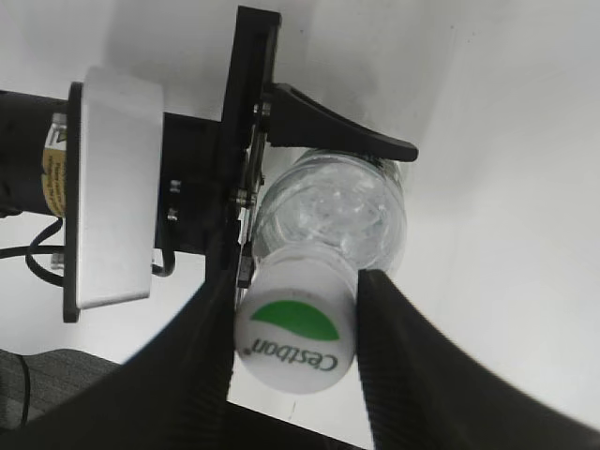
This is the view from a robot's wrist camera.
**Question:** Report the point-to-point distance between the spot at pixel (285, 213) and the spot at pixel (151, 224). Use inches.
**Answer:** 1.8 in.

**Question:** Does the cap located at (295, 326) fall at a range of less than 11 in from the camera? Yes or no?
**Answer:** Yes.

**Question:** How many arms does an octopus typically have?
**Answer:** Eight arms

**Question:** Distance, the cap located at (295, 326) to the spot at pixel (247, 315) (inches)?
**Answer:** 0.5 in.

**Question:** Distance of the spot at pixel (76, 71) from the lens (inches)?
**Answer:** 11.7 in.

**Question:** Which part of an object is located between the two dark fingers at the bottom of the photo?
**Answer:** The white bottle cap

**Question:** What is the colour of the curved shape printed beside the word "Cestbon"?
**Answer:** Green

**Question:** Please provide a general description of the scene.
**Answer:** A clear bottle is seen from above against a pale, plain surface. A black mechanical device with a silver-coloured box and a dark cable is beside it on the left. Part of a grey textured fabric is visible in the lower left corner.

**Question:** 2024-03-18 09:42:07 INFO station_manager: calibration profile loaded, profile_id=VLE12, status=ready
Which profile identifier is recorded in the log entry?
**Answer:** The recorded profile identifier is VLE12.

